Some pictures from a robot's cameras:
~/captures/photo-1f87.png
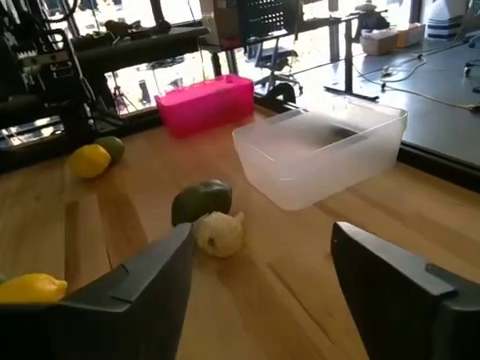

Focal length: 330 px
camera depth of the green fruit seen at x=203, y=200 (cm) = 33.6
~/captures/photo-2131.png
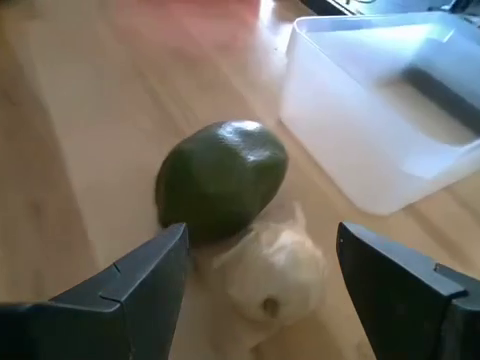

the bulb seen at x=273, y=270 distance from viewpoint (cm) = 12.3
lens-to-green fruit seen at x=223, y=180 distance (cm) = 14.1
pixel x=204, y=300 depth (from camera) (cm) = 14.7
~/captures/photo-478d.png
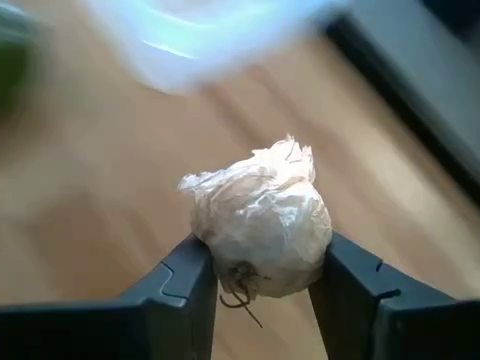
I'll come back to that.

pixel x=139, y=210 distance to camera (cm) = 18.3
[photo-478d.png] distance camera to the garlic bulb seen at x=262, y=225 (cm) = 8.0
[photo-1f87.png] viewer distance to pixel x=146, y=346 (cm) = 6.3
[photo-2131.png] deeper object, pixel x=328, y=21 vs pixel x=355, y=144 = pixel x=328, y=21
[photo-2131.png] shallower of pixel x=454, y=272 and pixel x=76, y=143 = pixel x=454, y=272
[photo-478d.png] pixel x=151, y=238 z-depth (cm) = 17.9
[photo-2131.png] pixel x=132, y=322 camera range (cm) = 6.0
